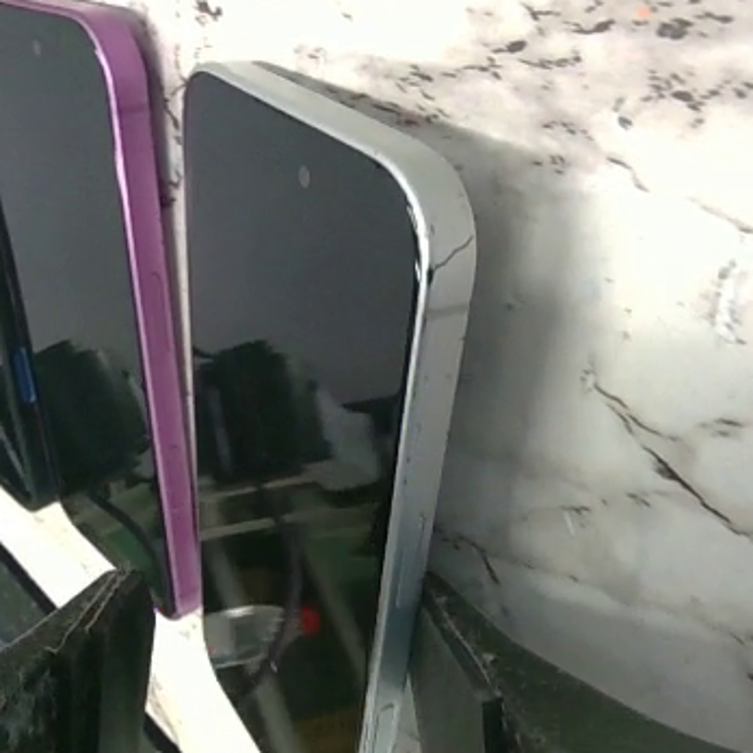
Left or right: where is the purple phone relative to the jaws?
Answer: Left.
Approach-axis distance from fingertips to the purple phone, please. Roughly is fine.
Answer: 8 cm.
